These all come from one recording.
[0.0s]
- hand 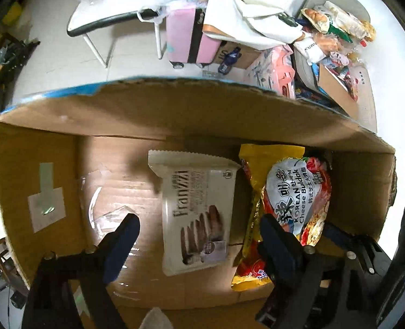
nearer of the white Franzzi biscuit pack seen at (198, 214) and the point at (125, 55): The white Franzzi biscuit pack seen at (198, 214)
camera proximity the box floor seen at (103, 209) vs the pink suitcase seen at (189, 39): The box floor
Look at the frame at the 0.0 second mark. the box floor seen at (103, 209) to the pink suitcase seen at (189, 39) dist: 64.8 centimetres
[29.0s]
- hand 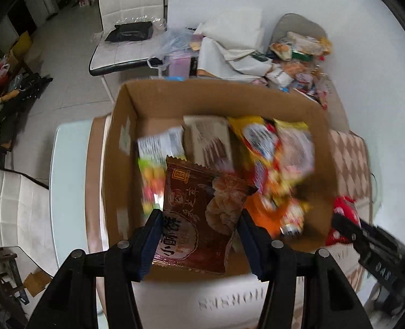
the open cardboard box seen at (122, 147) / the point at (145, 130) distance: 7.2 centimetres
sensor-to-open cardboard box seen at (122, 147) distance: 20.4 centimetres
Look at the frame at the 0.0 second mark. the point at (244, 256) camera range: 14.6 centimetres
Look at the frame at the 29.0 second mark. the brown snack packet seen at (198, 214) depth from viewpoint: 9.8 centimetres
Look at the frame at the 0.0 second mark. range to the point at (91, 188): 13.6 centimetres
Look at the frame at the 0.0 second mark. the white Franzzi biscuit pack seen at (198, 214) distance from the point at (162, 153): 5.5 centimetres
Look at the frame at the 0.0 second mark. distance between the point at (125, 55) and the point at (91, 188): 91.1 centimetres
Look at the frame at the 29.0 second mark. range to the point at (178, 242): 9.9 centimetres
